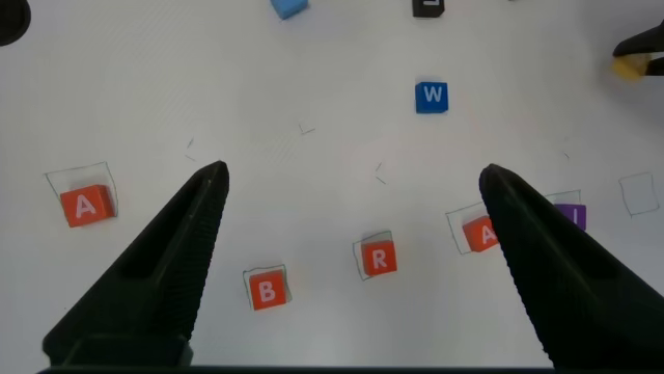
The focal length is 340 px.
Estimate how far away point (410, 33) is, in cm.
35.5
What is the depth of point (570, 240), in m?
0.085
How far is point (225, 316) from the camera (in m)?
0.308
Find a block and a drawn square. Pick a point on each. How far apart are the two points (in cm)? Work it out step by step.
Block: pixel (86, 202), depth ~ 27.7 cm
Drawn square: pixel (637, 185), depth ~ 40.4 cm
Gap in the image plane ~ 58.0 cm
Depth gap = 40.4 - 27.7 = 12.7 cm
Distance = sqrt(gap in the image plane**2 + depth gap**2) = sqrt(58.0**2 + 12.7**2) = 59.4 cm
